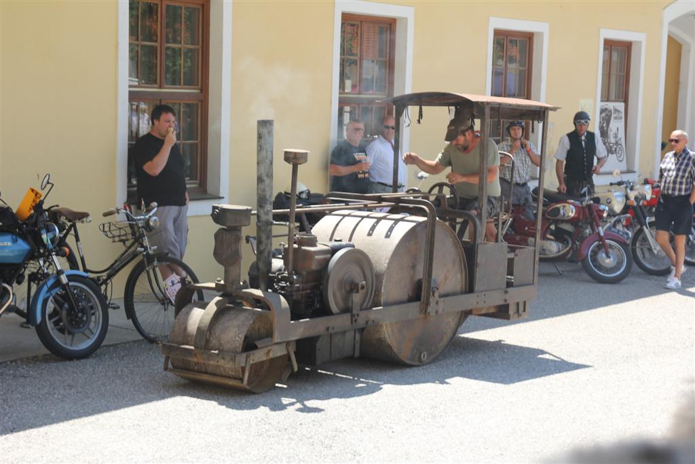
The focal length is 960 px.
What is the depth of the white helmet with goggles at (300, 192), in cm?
1016.4
